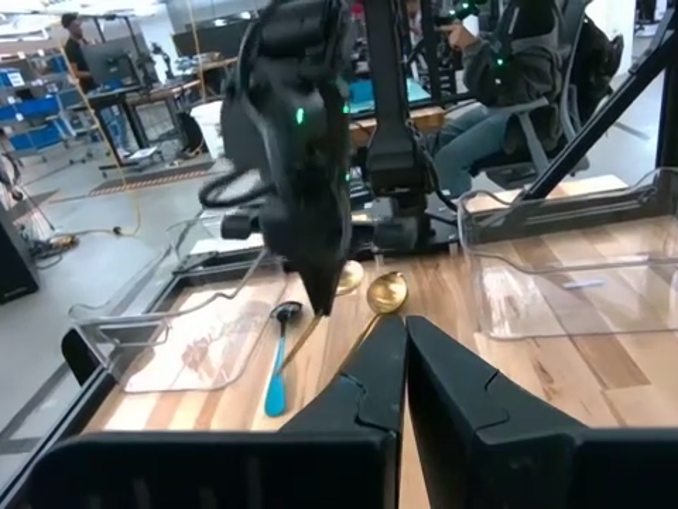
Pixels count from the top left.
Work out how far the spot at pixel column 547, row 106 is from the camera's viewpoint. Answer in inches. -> 61.6 inches
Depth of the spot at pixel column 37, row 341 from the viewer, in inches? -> 100.3 inches
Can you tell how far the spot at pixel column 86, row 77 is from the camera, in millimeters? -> 4841 millimeters
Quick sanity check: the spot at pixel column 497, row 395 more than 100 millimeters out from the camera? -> no
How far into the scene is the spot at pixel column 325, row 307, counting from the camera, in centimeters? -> 44.6 centimeters
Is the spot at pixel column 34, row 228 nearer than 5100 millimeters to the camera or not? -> yes
